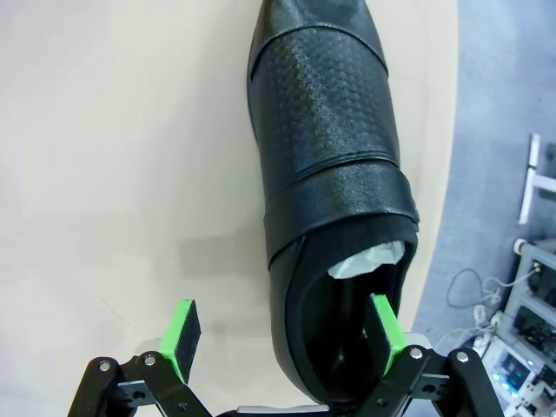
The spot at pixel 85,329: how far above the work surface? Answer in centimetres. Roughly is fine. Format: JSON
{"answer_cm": 0}
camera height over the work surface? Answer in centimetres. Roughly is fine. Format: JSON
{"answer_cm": 20}
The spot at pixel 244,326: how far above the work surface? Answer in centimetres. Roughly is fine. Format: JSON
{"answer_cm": 0}
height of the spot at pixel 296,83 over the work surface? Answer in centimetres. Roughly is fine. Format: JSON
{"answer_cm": 5}
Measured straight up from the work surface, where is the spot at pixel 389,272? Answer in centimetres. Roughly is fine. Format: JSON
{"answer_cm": 7}
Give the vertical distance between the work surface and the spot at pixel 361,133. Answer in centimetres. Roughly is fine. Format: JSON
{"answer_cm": 7}
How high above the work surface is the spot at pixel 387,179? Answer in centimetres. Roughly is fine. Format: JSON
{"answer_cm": 9}
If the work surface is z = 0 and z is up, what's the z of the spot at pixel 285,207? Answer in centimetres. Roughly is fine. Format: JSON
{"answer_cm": 7}
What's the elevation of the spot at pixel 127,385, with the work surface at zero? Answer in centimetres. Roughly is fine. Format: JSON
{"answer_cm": 12}
